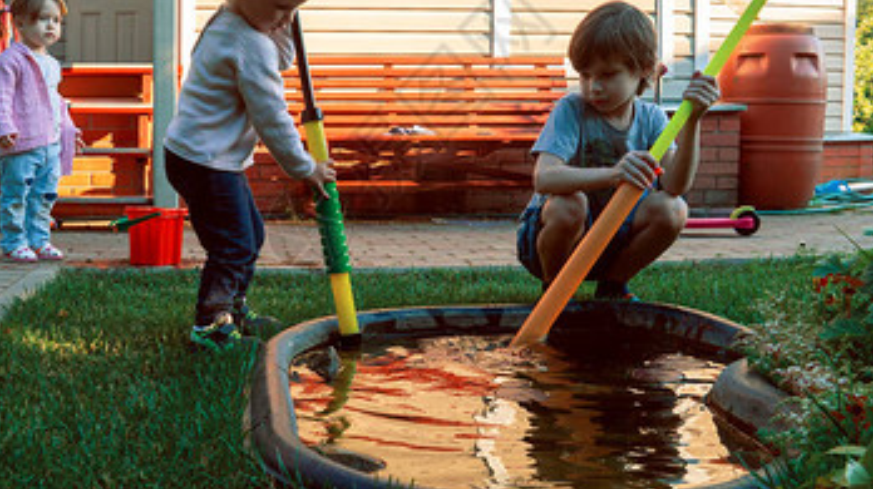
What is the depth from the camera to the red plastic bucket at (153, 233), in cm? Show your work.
Edges: (127, 232), (184, 232)
Physical span parallel to the image plane ≈ 23.1 cm
Span in the image = 184 − 127 = 57 px
Focal length ≈ 1010 px
Distance from the camera = focal length × physical span / span in the image = 1010 × 23.1 / 57 = 409.3 cm
